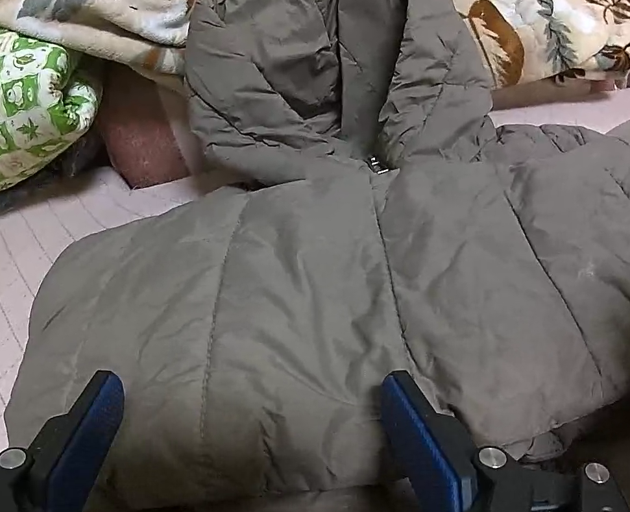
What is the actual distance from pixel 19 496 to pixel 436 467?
3.48 inches

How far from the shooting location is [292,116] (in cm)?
31.6

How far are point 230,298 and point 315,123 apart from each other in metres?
0.261

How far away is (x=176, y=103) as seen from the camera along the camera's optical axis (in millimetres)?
411

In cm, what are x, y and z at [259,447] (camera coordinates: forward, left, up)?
(11.6, 1.6, -6.1)

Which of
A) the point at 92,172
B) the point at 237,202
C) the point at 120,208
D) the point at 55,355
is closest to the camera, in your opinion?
the point at 55,355

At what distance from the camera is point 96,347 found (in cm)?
15.6

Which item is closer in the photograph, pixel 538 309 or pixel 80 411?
pixel 80 411

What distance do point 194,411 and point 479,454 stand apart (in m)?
0.092

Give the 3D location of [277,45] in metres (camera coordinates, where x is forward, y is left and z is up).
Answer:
(0.320, 0.028, 0.187)

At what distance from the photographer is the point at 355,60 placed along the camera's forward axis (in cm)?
34.8

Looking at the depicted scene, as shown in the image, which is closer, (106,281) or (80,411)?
(80,411)

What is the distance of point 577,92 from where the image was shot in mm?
450

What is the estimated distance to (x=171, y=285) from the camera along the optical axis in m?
0.175

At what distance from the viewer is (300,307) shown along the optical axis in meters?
0.153

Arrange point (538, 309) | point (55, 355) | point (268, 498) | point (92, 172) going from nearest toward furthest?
1. point (268, 498)
2. point (538, 309)
3. point (55, 355)
4. point (92, 172)

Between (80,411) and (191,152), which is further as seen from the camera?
(191,152)

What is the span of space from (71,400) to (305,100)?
322mm

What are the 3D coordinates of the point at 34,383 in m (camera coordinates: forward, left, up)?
(0.151, 0.133, -0.062)

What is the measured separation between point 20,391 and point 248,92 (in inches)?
10.62

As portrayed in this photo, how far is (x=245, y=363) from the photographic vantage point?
135 millimetres

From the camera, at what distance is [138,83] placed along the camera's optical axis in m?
0.396

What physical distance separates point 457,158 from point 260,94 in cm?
16.5
